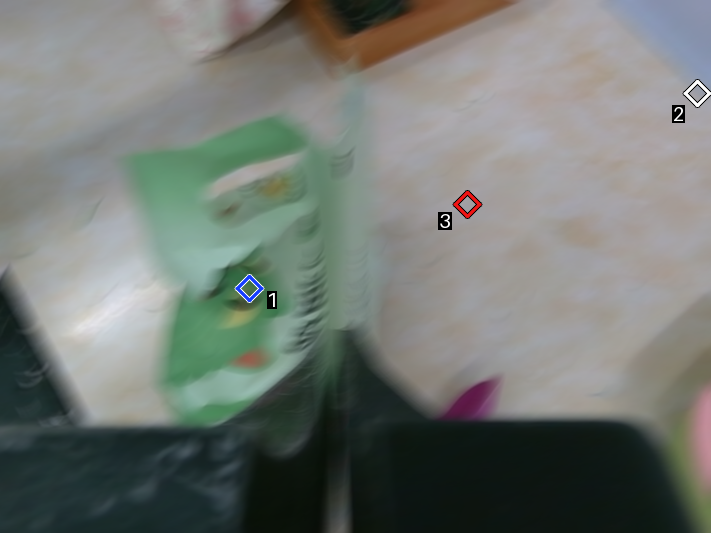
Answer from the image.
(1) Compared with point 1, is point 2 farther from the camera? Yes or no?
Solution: yes
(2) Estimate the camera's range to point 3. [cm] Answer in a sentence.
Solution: The depth at point 3 is 46.4 cm.
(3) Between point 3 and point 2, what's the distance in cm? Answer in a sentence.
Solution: Measured point to point, point 3 and point 2 are 31.9 cm apart.
